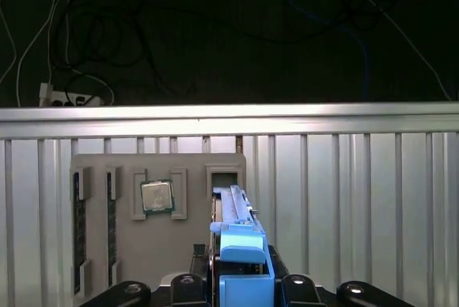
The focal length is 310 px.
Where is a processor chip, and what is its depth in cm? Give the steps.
Location: (156, 192)
Opposite edges: (156, 181), (158, 212)
Size in pixels = sqrt((158 - 156)^2 + (212 - 181)^2) = 31 px
Actual size ≈ 3.6 cm
Distance = focal length * actual size / size in pixels = 310 * 3.6 / 31 = 36.0 cm
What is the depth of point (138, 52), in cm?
121.1
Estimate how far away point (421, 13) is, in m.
1.25
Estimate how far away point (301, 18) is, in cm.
123.0
